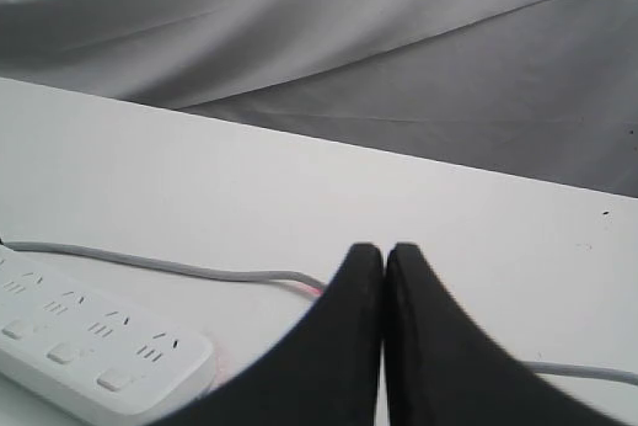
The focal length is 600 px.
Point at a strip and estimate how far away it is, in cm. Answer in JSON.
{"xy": [82, 346], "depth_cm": 37.3}
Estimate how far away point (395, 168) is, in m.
0.71
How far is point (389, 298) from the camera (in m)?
0.10
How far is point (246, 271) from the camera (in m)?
0.51
